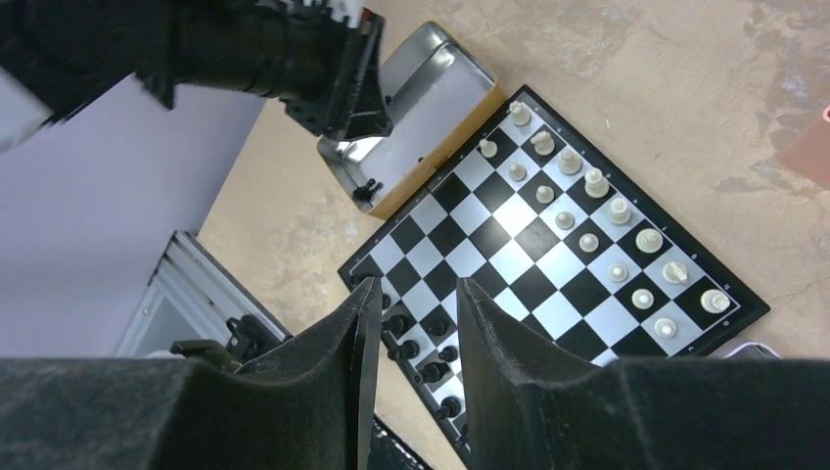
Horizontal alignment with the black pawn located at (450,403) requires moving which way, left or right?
right
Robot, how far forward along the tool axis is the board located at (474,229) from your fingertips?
It's 0.190 m.
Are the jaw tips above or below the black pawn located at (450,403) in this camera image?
In the camera image, the jaw tips are above the black pawn located at (450,403).
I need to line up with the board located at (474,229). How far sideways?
Roughly 0.052 m to the right.
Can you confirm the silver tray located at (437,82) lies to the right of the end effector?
Yes.
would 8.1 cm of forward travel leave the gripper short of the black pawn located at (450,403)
No.
